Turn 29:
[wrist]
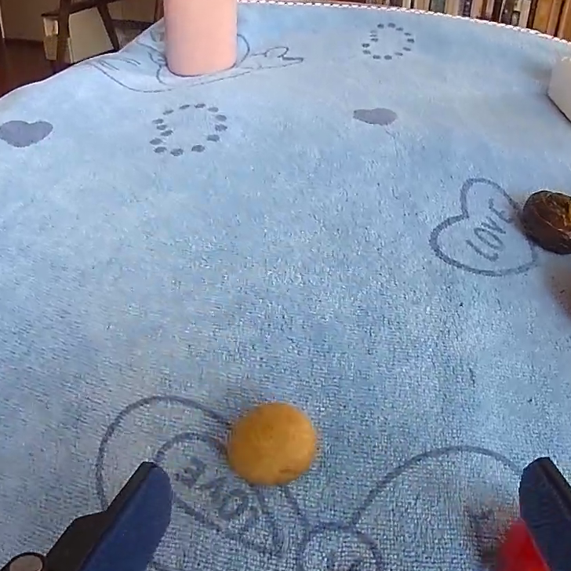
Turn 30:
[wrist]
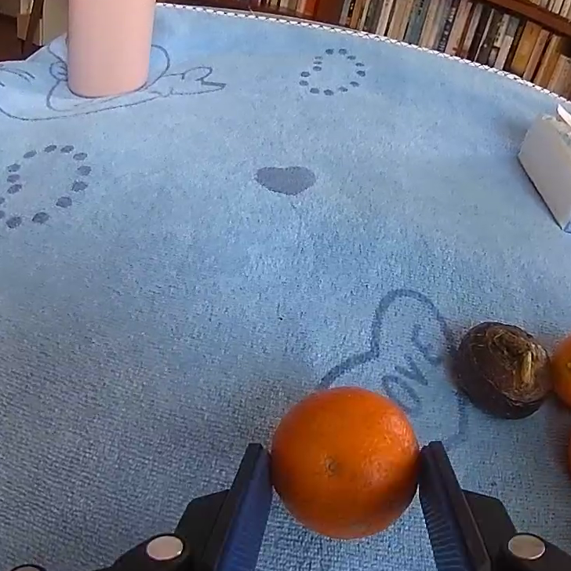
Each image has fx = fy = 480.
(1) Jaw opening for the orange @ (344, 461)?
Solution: ~36 millimetres.
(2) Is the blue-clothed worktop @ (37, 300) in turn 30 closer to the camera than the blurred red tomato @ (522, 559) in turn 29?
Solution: No.
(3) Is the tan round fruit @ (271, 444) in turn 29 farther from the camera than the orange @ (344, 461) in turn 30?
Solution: Yes.
